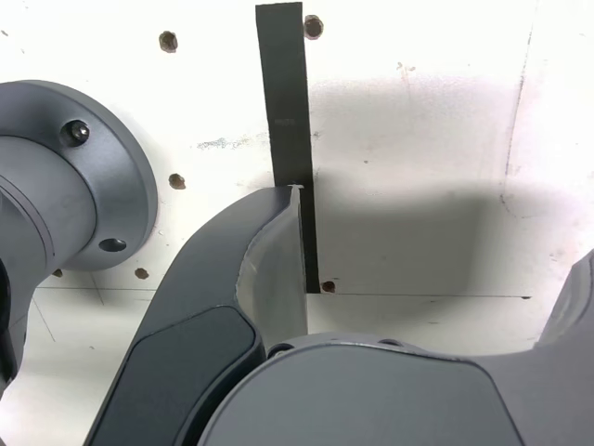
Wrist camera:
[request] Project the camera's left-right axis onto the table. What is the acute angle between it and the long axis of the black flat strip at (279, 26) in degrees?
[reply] 85
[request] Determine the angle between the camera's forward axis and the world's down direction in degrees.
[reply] 29
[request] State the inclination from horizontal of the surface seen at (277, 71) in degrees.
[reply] 0
